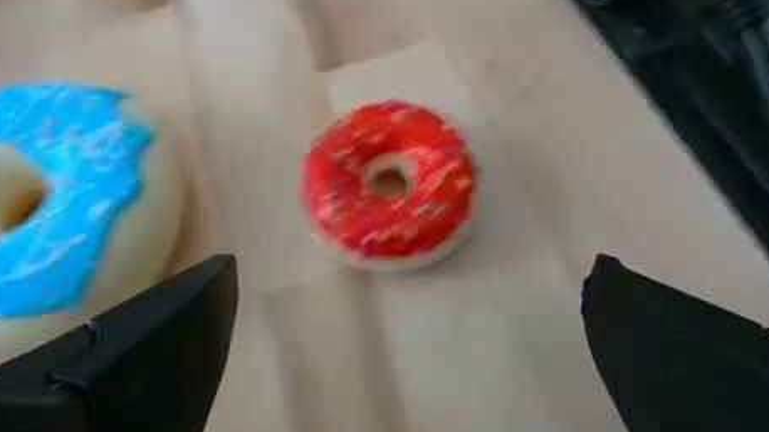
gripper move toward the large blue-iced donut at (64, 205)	Left by 3.5 in; up by 0.2 in; forward by 1.3 in
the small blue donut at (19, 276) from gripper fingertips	3.8 in
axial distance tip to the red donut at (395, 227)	1.2 in
